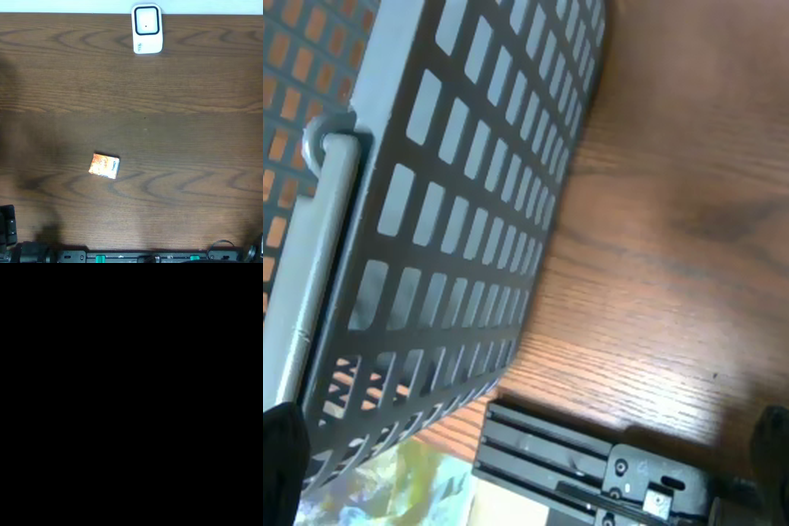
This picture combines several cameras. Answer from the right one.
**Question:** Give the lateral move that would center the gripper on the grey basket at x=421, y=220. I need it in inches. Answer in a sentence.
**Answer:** To line the gripper up with the grey basket at x=421, y=220, it needs to move 1.5 in left.

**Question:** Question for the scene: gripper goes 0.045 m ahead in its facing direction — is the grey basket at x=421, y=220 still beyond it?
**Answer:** yes

